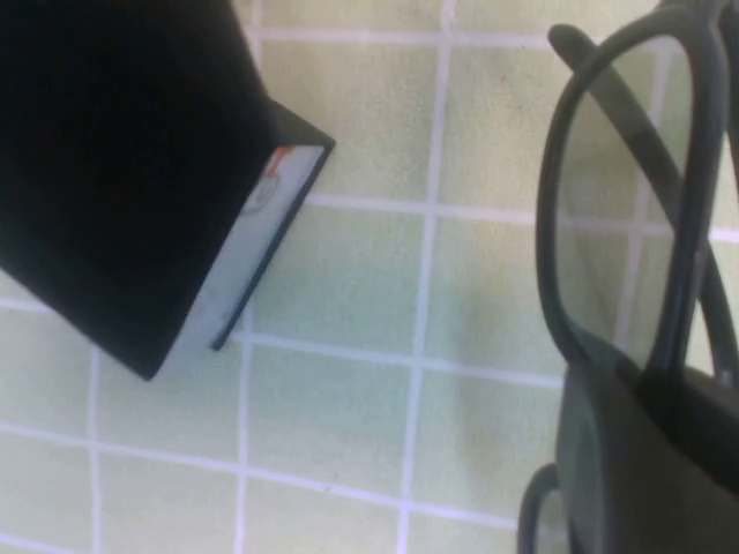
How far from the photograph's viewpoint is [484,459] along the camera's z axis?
0.191m

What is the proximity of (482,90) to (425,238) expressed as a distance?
0.130 feet

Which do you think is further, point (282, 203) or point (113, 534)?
point (113, 534)

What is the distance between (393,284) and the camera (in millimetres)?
190

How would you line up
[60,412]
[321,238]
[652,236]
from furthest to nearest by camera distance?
[60,412]
[321,238]
[652,236]

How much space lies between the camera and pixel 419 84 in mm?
179

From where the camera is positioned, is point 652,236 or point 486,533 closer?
point 652,236

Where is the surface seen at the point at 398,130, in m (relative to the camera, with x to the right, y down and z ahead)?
(0.008, -0.042, 0.182)

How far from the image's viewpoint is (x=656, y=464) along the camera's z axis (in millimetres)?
85

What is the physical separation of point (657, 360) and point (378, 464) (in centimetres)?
10.1

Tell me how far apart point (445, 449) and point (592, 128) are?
0.303ft

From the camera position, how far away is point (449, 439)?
193 mm

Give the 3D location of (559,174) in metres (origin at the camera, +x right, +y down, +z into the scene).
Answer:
(0.046, -0.028, 0.169)

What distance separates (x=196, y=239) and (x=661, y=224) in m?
0.108

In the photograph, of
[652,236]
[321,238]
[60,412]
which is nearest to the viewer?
[652,236]

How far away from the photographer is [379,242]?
0.189 m

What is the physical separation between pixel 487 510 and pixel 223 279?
95 millimetres

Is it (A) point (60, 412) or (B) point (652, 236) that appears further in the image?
(A) point (60, 412)

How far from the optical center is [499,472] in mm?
191

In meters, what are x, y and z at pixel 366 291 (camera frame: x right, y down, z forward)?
(0.000, 0.000, 0.192)

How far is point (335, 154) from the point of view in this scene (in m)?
0.188

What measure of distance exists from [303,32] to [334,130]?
1.04 inches

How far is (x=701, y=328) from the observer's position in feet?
0.559
